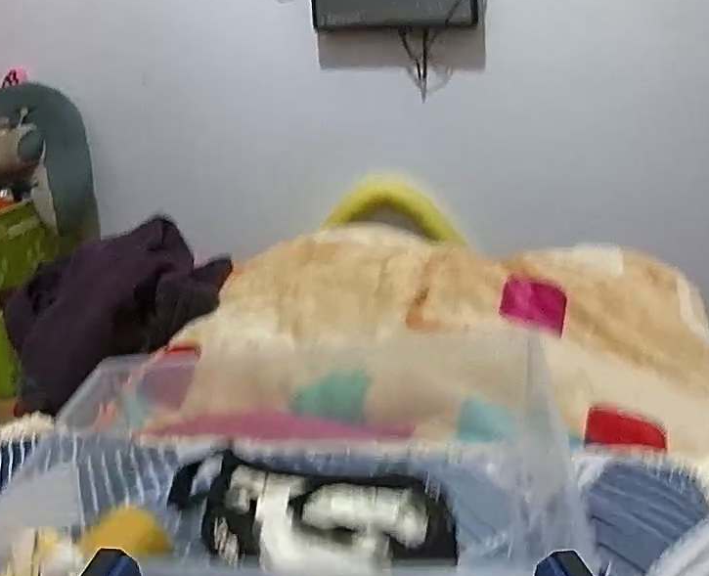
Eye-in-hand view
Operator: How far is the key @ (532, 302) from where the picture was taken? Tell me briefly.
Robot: The camera can't see the key from here.
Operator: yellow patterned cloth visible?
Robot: yep
